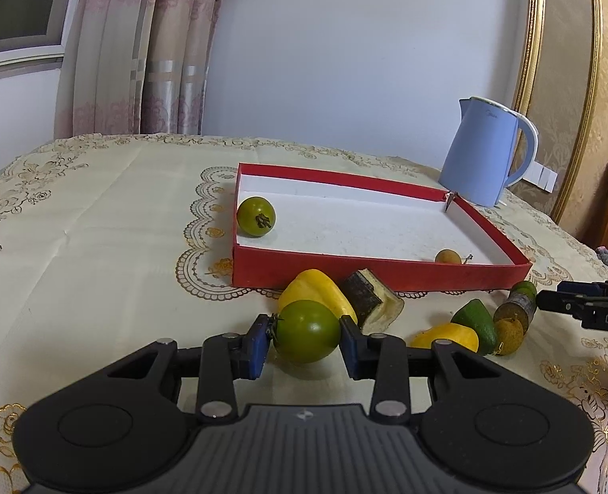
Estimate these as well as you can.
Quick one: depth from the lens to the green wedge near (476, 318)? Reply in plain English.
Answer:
I'd say 185 mm.
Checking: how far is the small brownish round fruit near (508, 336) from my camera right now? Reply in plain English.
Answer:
It's 180 mm away.
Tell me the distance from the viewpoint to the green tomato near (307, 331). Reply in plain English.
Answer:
It's roughly 130 mm from the lens.
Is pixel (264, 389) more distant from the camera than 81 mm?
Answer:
yes
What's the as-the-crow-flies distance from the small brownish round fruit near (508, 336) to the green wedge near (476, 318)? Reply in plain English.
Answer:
35 mm or so.
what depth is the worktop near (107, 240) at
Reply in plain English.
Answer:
The worktop near (107, 240) sits about 217 mm away.
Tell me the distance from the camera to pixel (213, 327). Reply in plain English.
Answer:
Roughly 170 mm.
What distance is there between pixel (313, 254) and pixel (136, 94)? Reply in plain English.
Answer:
My estimate is 813 mm.
